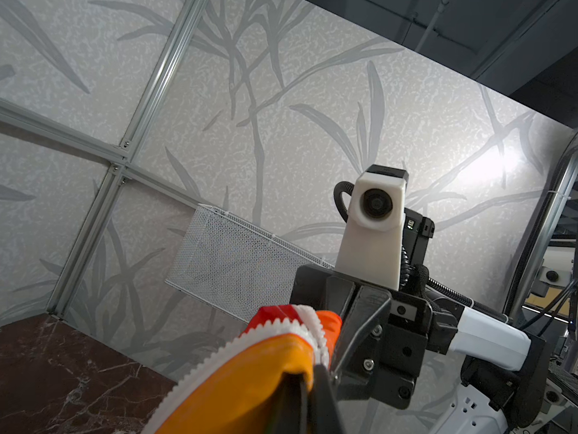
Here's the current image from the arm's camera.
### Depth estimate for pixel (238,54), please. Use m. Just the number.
0.751

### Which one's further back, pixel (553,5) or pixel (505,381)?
pixel (553,5)

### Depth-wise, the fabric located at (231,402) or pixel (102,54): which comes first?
fabric located at (231,402)

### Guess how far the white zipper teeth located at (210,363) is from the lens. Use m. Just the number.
0.097

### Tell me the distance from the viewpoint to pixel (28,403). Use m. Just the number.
0.465

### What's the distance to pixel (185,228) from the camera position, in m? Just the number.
0.742

